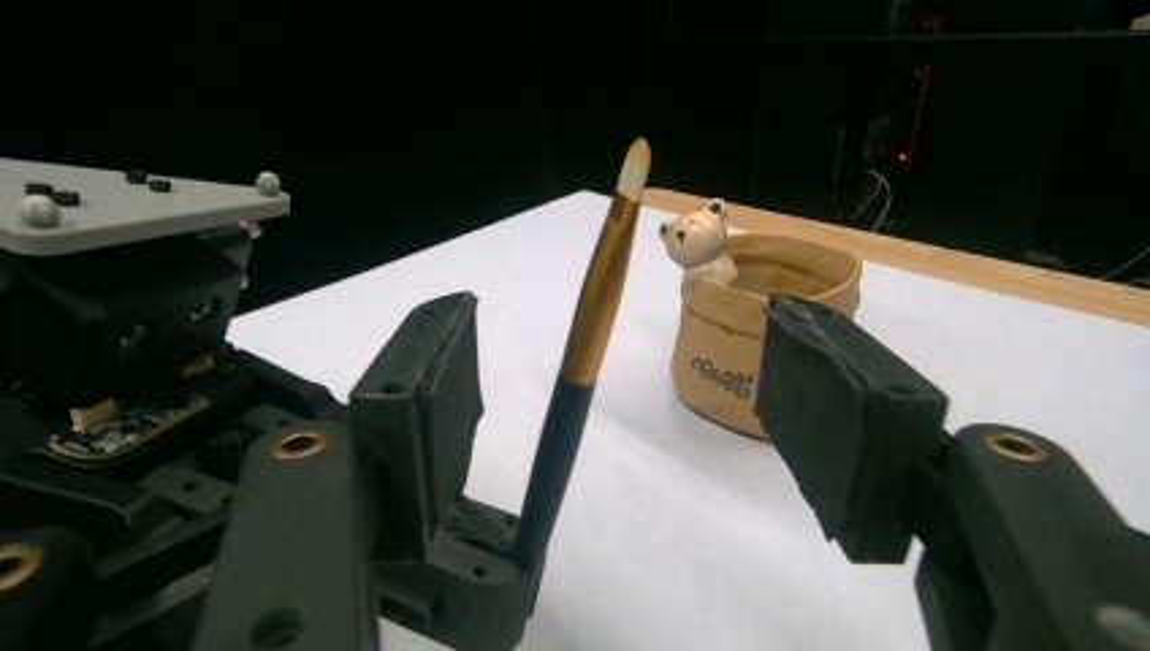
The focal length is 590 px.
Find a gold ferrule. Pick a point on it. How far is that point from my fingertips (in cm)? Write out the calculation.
Where the fingertips would meet: pixel (620, 360), depth: about 11.2 cm
Gold ferrule: pixel (600, 297), depth: about 10.2 cm
Ahead = object depth - fingertip depth = 10.2 - 11.2 = -1.0 cm
Right of the fingertips: about -0.4 cm
Down from the fingertips: about -1.1 cm
Distance = sqrt(ahead^2 + right^2 + down^2) = sqrt((-1.0)^2 + (-0.4)^2 + (-1.1)^2) = 1.5 cm
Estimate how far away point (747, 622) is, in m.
0.202
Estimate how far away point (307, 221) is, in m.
0.969
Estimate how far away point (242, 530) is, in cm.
5.6
